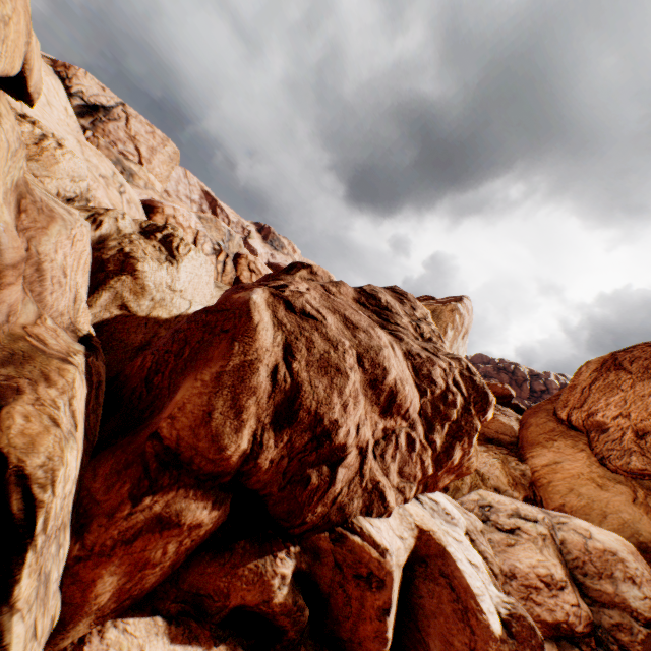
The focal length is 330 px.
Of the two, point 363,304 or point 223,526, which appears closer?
point 223,526

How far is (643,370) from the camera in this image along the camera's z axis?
23703 millimetres

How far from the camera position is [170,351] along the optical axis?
1179 cm

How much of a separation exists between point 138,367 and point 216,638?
8310mm

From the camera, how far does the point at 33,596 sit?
5.30 meters

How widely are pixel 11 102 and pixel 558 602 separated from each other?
4633 centimetres

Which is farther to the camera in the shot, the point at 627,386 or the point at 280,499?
the point at 627,386

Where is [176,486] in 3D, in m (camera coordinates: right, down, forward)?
(-3.87, 4.19, 8.45)

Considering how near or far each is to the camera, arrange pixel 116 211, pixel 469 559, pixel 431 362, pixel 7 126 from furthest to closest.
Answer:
1. pixel 116 211
2. pixel 431 362
3. pixel 469 559
4. pixel 7 126

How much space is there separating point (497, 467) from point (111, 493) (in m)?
28.7

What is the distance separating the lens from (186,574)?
9.38m

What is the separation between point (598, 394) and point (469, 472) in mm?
13658

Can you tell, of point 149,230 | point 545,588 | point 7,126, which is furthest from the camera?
point 149,230

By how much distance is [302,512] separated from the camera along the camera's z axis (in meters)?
9.98

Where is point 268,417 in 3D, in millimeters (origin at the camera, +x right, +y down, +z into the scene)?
(-1737, 2782, 9836)

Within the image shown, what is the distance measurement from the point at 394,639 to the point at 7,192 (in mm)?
17022

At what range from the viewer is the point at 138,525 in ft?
25.8

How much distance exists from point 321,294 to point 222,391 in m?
7.25

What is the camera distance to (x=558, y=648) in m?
16.8

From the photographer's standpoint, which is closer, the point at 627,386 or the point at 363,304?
the point at 363,304

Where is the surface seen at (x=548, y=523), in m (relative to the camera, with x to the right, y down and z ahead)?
(13.29, 11.78, 19.38)

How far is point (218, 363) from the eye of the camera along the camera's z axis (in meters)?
9.74

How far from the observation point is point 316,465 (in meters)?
10.5
